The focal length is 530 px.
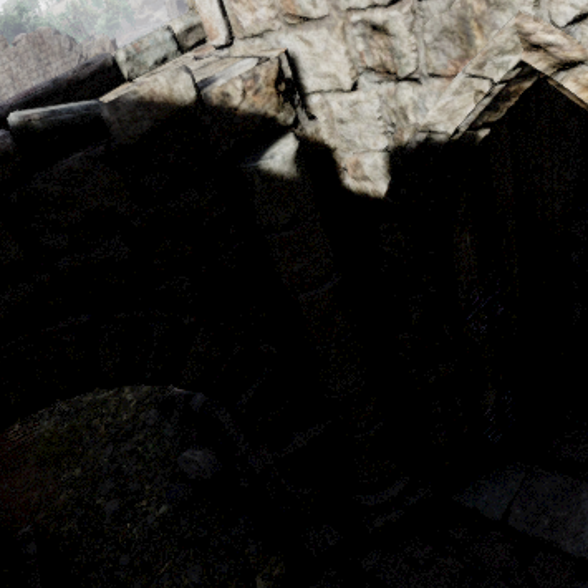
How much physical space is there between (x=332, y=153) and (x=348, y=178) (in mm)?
204

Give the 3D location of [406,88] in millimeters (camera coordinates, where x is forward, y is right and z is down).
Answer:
(3083, 587, -1140)

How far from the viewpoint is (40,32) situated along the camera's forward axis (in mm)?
20176

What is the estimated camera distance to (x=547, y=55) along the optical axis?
257 centimetres

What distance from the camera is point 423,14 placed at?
2.78 metres

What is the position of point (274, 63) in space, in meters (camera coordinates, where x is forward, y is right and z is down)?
(3.28, -0.15, -1.41)

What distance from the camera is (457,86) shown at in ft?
9.34

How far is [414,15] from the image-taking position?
2811 mm

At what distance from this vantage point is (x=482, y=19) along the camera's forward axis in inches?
104

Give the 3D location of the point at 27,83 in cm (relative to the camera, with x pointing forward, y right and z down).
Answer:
(2065, -1122, -880)

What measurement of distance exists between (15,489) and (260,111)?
751 centimetres

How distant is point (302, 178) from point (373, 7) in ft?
3.30

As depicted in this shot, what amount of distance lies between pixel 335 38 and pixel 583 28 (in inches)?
48.9

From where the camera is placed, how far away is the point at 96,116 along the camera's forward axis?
2.94 meters

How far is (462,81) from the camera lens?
2.82 metres

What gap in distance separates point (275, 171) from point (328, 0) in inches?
38.0

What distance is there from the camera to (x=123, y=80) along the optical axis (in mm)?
4559
